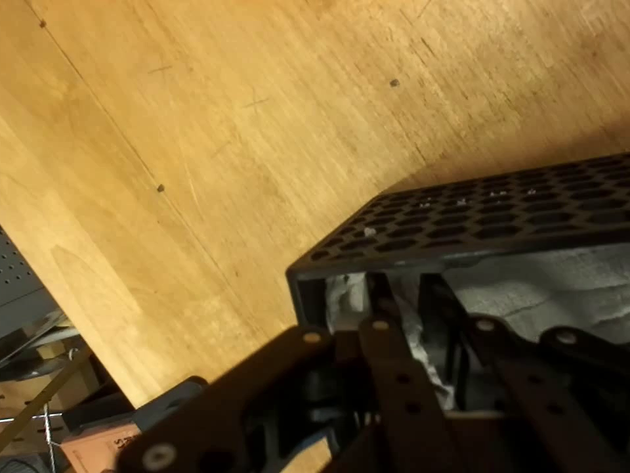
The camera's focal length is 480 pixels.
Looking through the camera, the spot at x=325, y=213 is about 29.4 cm away.
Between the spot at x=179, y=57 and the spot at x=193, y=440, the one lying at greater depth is the spot at x=179, y=57.
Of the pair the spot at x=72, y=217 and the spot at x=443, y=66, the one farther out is the spot at x=72, y=217.
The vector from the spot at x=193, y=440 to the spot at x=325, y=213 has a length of 21.6 cm.
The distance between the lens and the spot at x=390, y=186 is 27.6 cm.
